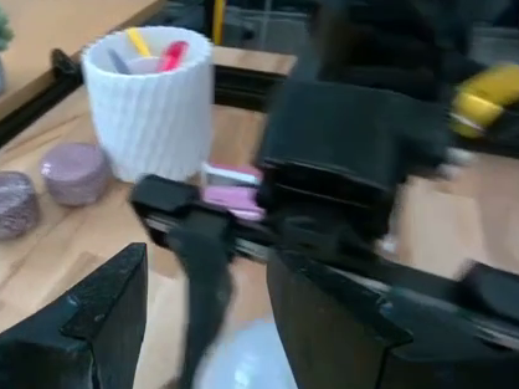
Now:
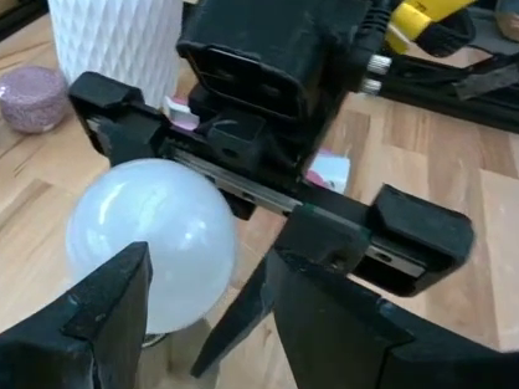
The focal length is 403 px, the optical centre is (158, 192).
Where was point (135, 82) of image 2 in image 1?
[173, 151]
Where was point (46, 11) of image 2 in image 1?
[81, 87]
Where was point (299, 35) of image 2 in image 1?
moved
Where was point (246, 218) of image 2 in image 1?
hidden
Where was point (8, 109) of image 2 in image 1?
[54, 186]
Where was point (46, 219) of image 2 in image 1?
hidden
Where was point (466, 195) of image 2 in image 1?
out of view
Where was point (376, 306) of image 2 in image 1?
on the gripper
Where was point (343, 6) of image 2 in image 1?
moved
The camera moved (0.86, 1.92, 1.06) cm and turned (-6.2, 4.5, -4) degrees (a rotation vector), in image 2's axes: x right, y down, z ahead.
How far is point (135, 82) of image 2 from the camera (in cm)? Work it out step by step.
In image 1: (173, 151)
Lens distortion: small
Corrected for the turn = (173, 151) rotated by (6.2, -4.5, 4) degrees = (146, 106)
Shift in y = 106 - 82 = 24 px
Pixels from centre = 106 - 192 = -86 px
Depth = (focal length * move down - pixels from centre * move ahead) / shift = (403 * 1.92 - (-86) * 1.06) / 24 = (773.76 - (-91.16)) / 24 = 864.92 / 24 = 36.0 cm
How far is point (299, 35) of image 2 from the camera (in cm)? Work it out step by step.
In image 1: it moved, so can't triangulate
Estimated depth: about 12.7 cm
